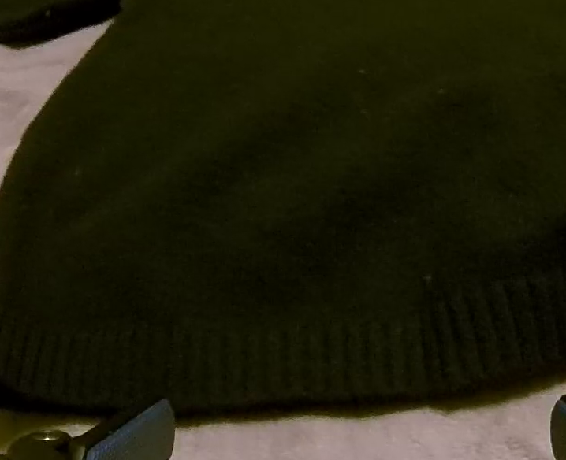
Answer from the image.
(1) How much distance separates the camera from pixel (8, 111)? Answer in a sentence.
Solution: The distance between the lens and pixel (8, 111) is 40 cm.
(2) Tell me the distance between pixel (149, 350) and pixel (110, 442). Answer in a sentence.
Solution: Measured point to point, pixel (149, 350) and pixel (110, 442) are 14 cm apart.
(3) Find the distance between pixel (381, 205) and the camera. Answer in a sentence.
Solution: Along the camera's viewing axis, pixel (381, 205) is 27 cm out.
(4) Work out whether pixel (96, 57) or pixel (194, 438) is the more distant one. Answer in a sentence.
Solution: Checking pixel (96, 57) against pixel (194, 438), the farther from the camera turns out to be pixel (96, 57).
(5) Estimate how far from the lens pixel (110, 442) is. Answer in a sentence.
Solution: Looking through the camera, pixel (110, 442) is about 11 cm away.
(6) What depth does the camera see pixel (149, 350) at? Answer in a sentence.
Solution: Relative to the camera, pixel (149, 350) sits at a depth of 24 cm.
